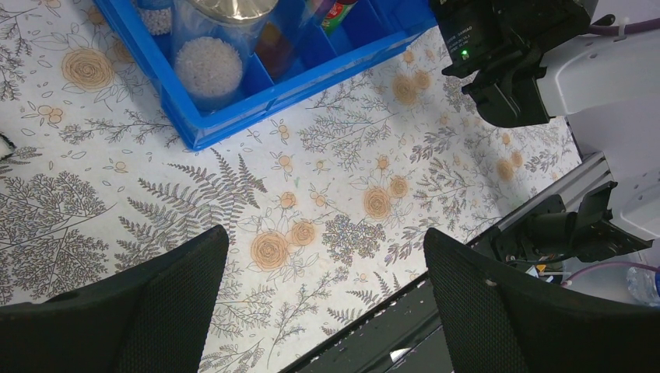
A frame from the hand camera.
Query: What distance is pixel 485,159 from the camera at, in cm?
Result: 52.3
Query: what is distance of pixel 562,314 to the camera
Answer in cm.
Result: 6.2
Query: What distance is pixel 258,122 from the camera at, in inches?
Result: 14.3
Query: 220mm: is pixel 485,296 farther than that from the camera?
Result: no
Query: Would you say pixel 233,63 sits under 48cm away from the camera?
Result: yes
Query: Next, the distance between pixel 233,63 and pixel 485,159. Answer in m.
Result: 0.419
